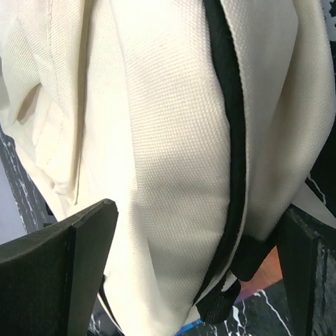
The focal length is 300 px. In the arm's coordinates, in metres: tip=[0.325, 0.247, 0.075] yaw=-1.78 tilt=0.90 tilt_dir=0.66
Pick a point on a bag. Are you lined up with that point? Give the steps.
Bag: pixel (170, 126)
Going straight down, the gripper lands at: (192, 207)
Error right in the image ≈ 0.022 m (measured in the arm's xy plane; from this camera angle, the point appears left of the landing spot)
Error up in the image ≈ 0.047 m
Image right, in the arm's axes = (cos(yaw), sin(yaw)) = (cos(-1.78), sin(-1.78)) = (-0.208, -0.978)
Image up, in the arm's axes = (-sin(yaw), cos(yaw)) = (0.978, -0.208)
Move = error right · image right + error up · image up = 0.022 · (-0.208, -0.978) + 0.047 · (0.978, -0.208) = (0.041, -0.031) m
Goal = tip + move = (0.325, 0.247) + (0.041, -0.031) = (0.366, 0.216) m
Length of the move = √(0.041² + (-0.031)²) = 0.051 m
Lined up (within 0.02 m)? 0.051 ≥ 0.02, so no
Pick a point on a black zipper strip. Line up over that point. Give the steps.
Black zipper strip: pixel (229, 105)
Going straight down, the gripper lands at: (192, 207)
Error right in the image ≈ 0.039 m
Error up in the image ≈ 0.054 m
Image right, in the arm's axes = (cos(yaw), sin(yaw)) = (cos(-1.78), sin(-1.78)) = (-0.208, -0.978)
Image up, in the arm's axes = (-sin(yaw), cos(yaw)) = (0.978, -0.208)
Move = error right · image right + error up · image up = 0.039 · (-0.208, -0.978) + 0.054 · (0.978, -0.208) = (0.045, -0.049) m
Goal = tip + move = (0.325, 0.247) + (0.045, -0.049) = (0.370, 0.198) m
Length of the move = √(0.045² + (-0.049)²) = 0.067 m
Already lined up (within 0.02 m)? 0.067 ≥ 0.02, so no
